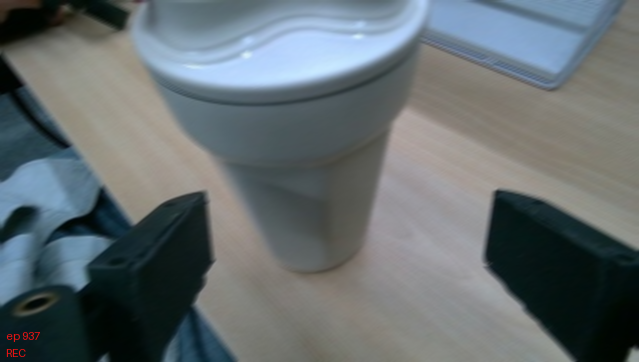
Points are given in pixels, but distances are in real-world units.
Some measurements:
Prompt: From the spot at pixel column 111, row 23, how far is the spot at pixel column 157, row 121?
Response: 0.189 m

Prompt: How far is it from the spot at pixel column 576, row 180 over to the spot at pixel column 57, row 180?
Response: 0.457 m

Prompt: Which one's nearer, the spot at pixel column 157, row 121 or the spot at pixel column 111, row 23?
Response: The spot at pixel column 157, row 121

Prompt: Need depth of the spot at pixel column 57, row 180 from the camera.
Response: 0.333 m

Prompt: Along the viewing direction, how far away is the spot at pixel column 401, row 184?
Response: 0.228 m

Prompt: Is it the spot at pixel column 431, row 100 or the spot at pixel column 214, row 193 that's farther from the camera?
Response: The spot at pixel column 431, row 100

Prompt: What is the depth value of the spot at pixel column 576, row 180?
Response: 0.222 m

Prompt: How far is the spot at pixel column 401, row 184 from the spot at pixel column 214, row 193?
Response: 0.132 m

